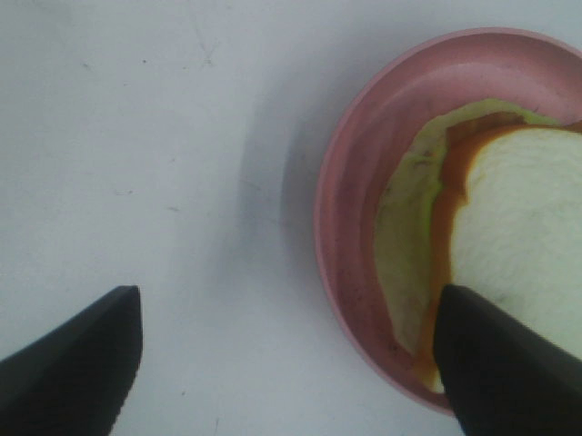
the point at 336,401 depth ... 25.6 centimeters
direct distance the point at 336,401–the point at 185,265 ... 11.4 centimeters
range delta the point at 185,265 minus the point at 58,345 ... 15.5 centimeters
nearer of the point at 469,379 and the point at 37,408 ... the point at 37,408
